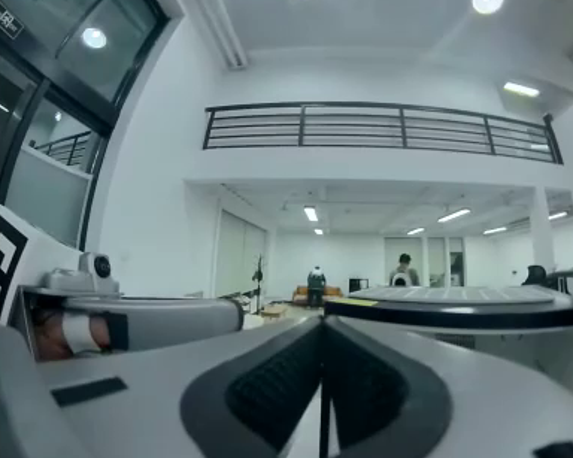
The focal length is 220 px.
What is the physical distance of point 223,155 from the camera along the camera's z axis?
313.9cm

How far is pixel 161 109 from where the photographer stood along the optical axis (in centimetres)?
255.1

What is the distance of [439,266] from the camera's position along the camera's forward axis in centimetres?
647.4

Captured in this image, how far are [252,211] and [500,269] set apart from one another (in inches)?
325.44

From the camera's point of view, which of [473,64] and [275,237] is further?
[275,237]

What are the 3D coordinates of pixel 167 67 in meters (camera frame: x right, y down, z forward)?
(-1.669, -2.063, 2.448)

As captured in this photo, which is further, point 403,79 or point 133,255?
point 403,79

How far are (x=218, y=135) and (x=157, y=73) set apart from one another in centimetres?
129.9

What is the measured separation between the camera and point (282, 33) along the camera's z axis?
3084 mm

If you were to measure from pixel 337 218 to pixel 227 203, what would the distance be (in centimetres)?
282.7

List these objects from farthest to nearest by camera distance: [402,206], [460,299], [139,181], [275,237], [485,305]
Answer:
[275,237], [402,206], [139,181], [460,299], [485,305]

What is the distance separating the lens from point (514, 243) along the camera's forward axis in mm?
5241

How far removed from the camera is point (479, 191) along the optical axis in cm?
267.6

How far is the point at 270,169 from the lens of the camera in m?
2.956

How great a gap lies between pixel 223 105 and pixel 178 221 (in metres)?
2.097

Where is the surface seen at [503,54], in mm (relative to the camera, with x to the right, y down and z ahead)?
(4131, -3409, 2304)

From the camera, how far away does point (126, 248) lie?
7.584 feet

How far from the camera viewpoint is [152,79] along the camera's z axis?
227.8 cm

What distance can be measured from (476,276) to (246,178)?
7.648 metres

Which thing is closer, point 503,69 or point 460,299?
point 460,299

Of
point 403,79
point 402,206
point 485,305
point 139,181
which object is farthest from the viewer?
point 402,206

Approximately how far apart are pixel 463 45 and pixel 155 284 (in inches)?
250.36

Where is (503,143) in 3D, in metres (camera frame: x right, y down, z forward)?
(3.637, -1.394, 2.529)
